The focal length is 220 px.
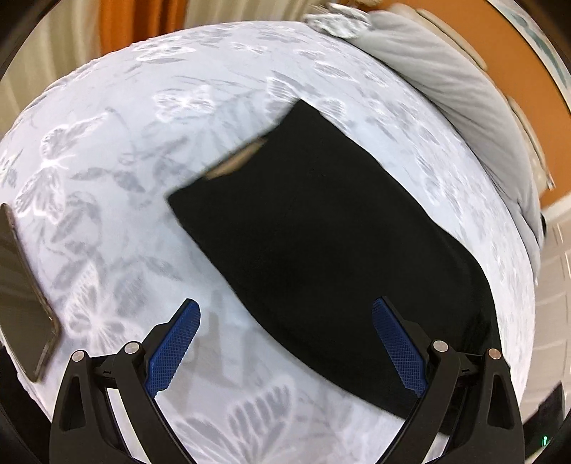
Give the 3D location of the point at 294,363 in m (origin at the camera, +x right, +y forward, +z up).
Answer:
(0.006, 0.140, -0.088)

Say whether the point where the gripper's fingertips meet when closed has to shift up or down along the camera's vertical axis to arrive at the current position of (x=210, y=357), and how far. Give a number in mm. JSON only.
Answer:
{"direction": "down", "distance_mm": 41}

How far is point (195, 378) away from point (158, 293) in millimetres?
61

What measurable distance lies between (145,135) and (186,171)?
0.063 meters

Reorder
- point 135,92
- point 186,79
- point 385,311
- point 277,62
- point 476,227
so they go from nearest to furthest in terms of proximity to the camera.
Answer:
point 385,311 < point 135,92 < point 186,79 < point 277,62 < point 476,227

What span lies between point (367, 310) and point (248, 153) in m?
0.157

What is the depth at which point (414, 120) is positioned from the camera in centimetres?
38.6

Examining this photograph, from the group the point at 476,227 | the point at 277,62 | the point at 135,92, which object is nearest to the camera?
the point at 135,92

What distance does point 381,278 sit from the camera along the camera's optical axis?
164 mm

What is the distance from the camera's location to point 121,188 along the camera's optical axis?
13.5 cm

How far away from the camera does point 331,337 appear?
0.141m

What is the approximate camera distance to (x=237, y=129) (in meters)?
0.190

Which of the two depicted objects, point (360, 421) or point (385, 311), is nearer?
point (385, 311)

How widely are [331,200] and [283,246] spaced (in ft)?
0.184

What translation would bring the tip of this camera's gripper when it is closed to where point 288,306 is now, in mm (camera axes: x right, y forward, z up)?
(1, 14, -10)

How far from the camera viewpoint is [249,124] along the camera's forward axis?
0.648 feet

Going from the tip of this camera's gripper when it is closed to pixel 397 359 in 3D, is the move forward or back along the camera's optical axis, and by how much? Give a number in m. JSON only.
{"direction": "back", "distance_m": 0.055}

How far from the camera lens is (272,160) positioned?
0.173 m

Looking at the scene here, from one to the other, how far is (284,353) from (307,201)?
11.1cm

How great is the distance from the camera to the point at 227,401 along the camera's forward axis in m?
0.115

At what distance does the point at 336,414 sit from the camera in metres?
0.134

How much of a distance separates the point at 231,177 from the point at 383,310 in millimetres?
136

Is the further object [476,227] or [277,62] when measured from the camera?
[476,227]

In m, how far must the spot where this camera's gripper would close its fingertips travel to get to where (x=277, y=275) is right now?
0.019

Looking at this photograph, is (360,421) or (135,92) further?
(135,92)

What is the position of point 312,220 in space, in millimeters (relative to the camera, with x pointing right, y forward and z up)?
(18, 158, 14)

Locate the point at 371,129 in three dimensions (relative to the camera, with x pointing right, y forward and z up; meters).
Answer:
(0.124, 0.279, 0.162)
